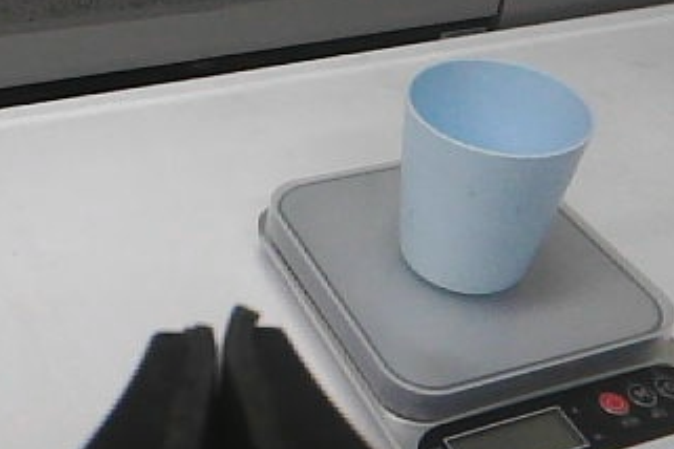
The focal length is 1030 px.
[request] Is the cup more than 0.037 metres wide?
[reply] yes
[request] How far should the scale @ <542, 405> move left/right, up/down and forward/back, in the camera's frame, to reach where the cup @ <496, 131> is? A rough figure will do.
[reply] 0.01 metres to the left / 0.11 metres up / 0.04 metres forward
